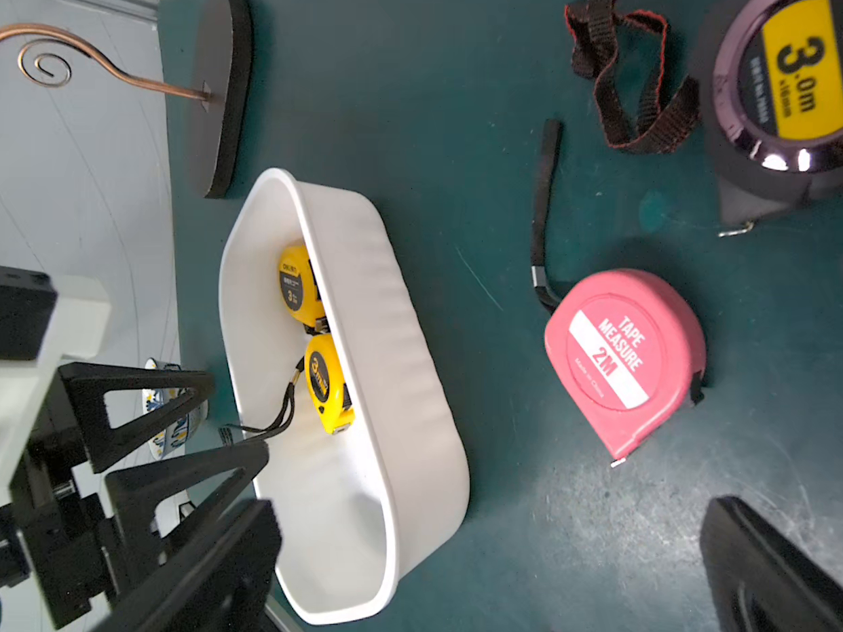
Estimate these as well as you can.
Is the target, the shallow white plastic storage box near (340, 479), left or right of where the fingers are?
Left

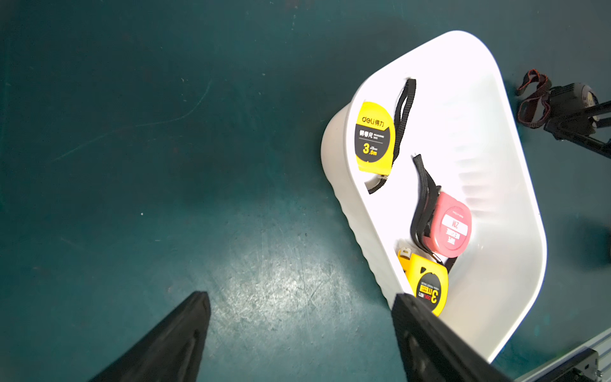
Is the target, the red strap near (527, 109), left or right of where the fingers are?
Right

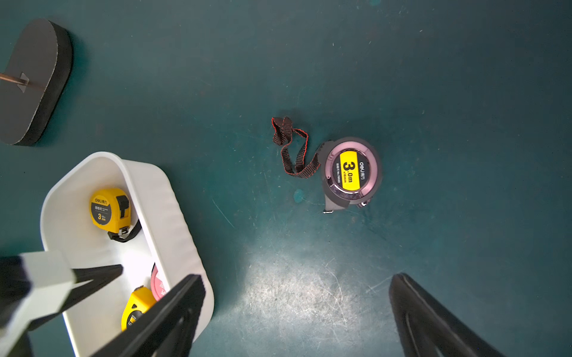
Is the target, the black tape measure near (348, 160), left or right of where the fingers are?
Right

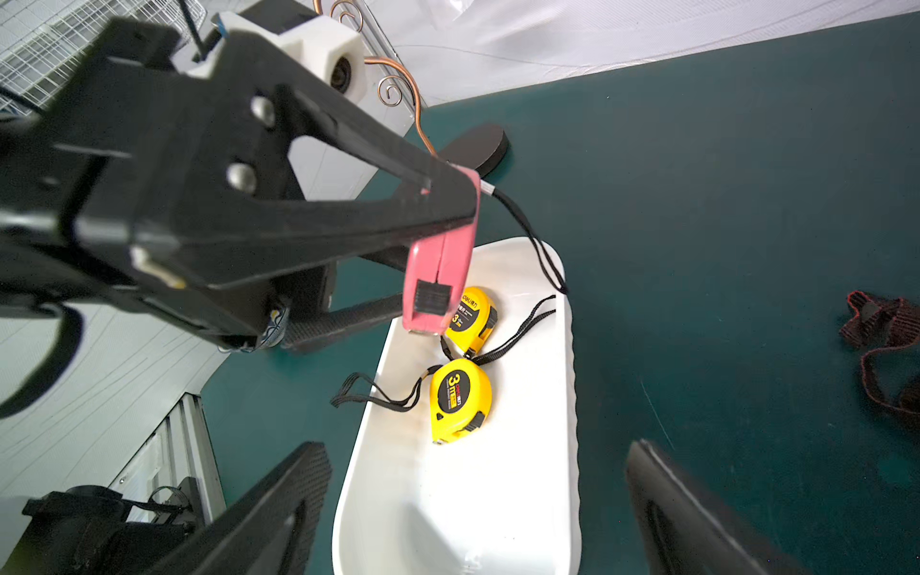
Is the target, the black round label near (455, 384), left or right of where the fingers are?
Left

